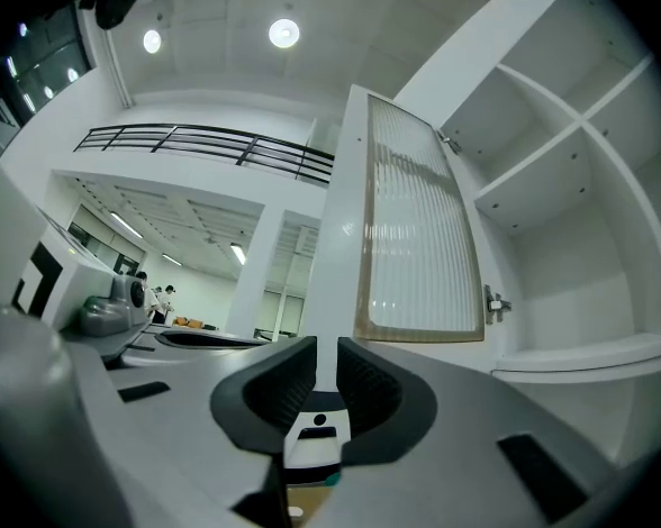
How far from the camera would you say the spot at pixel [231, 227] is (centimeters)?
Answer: I'd say 267.4cm.
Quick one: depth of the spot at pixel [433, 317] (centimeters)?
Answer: It's roughly 17.3cm from the lens.
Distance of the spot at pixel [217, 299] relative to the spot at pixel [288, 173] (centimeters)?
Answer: Looks like 417.8cm.
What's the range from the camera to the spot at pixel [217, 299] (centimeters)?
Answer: It's about 435.7cm away.
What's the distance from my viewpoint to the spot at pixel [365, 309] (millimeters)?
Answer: Roughly 152mm.
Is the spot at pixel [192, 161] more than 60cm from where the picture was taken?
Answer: Yes
